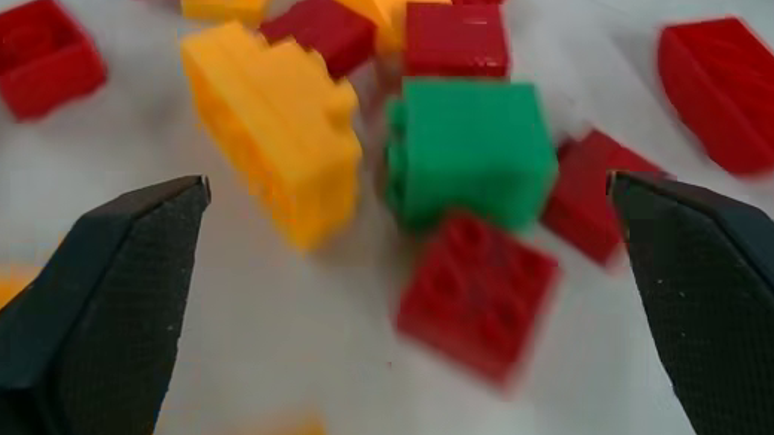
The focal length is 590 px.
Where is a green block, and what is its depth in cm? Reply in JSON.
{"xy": [469, 149], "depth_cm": 15.5}
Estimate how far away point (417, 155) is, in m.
0.15
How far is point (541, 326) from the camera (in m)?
0.16
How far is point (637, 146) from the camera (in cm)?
20.1
